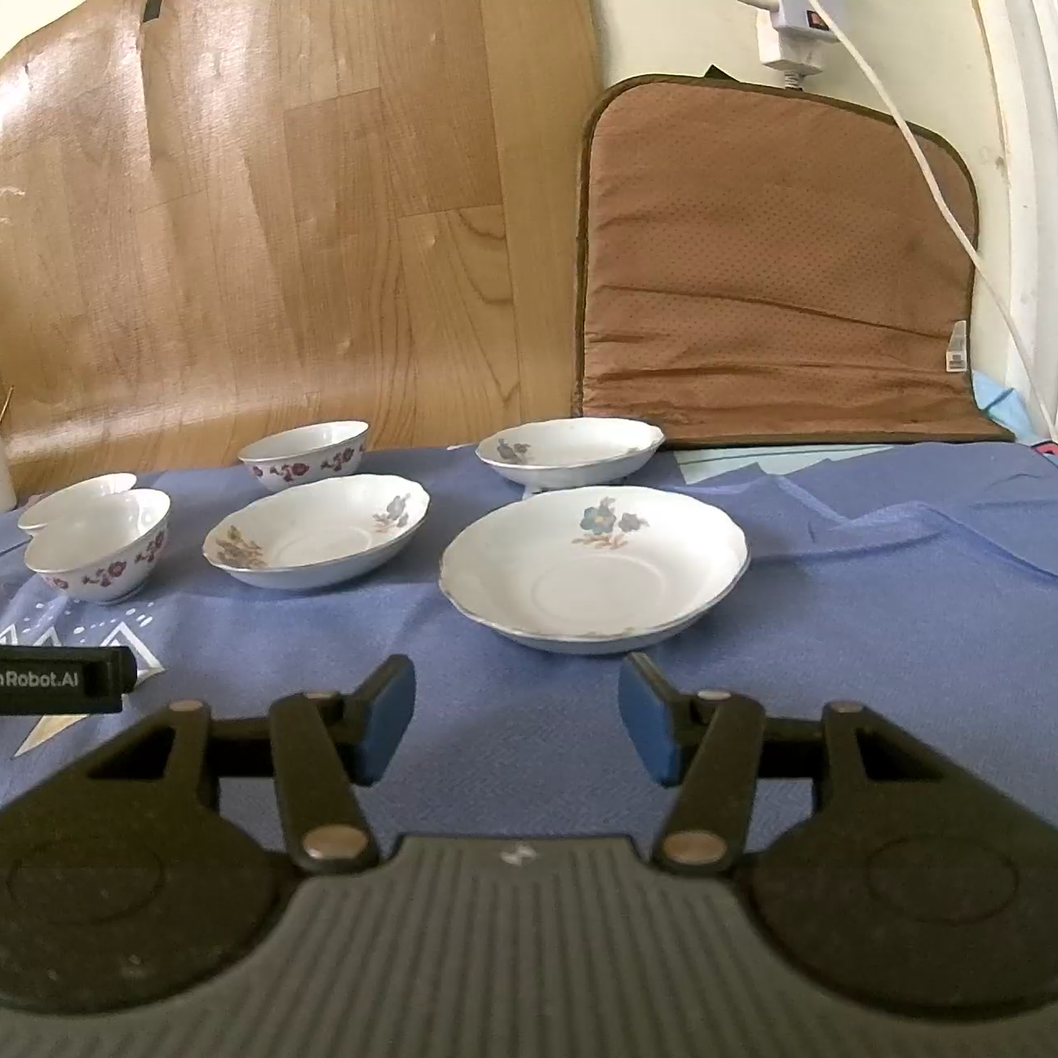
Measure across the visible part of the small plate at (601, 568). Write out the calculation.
True size ≈ 10.9 cm
Opposite edges: (440, 576), (747, 565)
Size in pixels = √((747 - 440)² + (576 - 565)²) = 307 px
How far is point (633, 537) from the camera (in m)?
0.256
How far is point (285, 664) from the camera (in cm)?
21.0
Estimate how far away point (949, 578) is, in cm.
19.9
